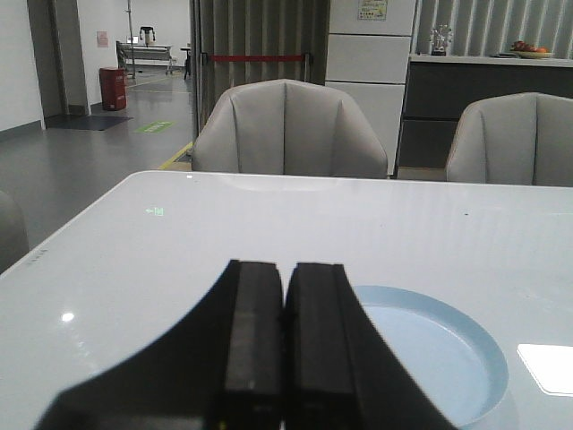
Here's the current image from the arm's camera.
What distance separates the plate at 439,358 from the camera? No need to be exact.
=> approx. 16 inches
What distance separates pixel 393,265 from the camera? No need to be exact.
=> approx. 22 inches
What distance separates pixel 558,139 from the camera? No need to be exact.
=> approx. 41 inches
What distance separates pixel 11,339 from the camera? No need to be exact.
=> approx. 16 inches
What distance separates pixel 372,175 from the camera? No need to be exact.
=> approx. 43 inches
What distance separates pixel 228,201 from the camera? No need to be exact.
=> approx. 30 inches
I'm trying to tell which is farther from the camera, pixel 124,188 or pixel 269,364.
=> pixel 124,188
